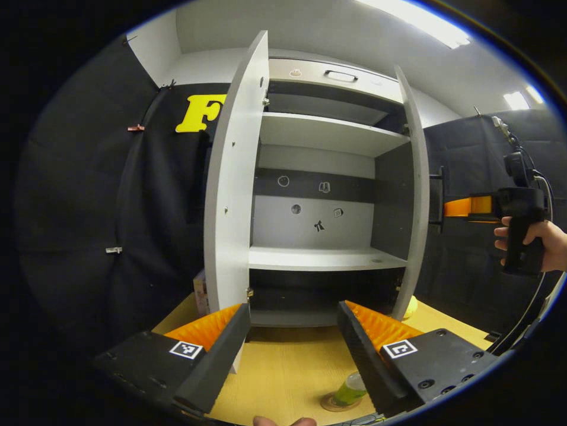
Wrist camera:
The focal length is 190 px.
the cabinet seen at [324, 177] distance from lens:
0.73 metres.
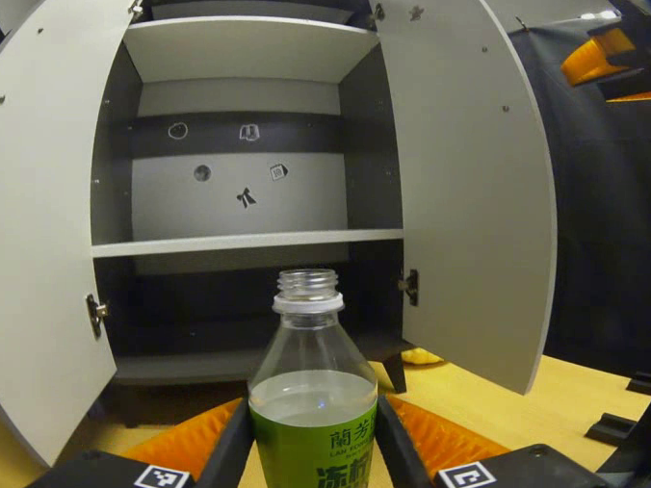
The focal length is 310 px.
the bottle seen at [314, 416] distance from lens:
0.10 metres.
